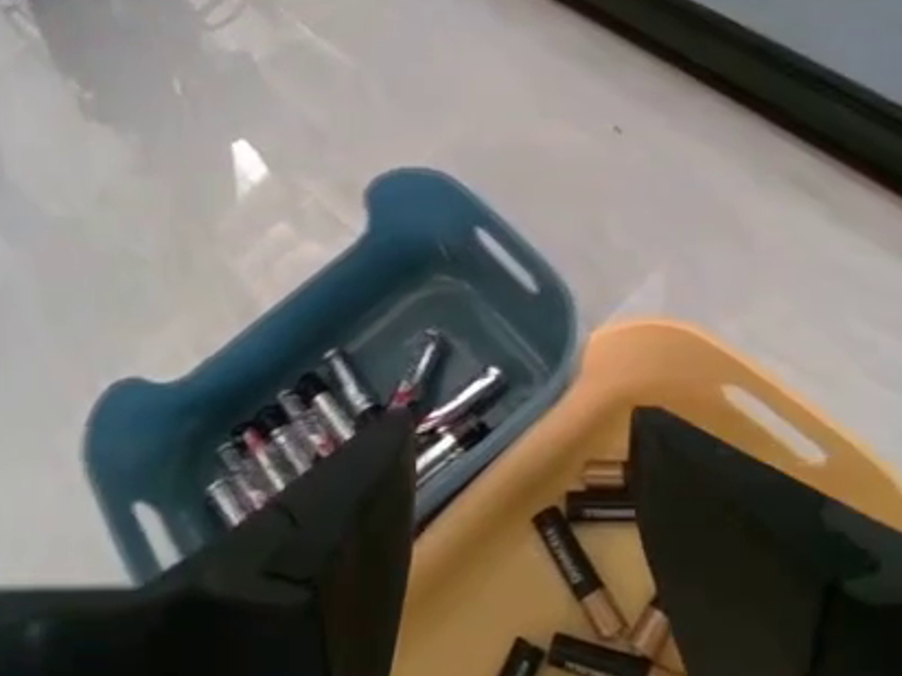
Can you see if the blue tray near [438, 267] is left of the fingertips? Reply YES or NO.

YES

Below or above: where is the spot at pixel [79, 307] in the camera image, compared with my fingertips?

above

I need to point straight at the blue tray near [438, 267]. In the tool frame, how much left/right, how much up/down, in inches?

left 0.7 in, down 0.9 in

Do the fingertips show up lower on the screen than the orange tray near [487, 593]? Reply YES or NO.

NO

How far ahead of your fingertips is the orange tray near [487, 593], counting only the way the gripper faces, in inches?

3.7 in

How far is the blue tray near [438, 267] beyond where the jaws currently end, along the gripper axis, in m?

0.178 m

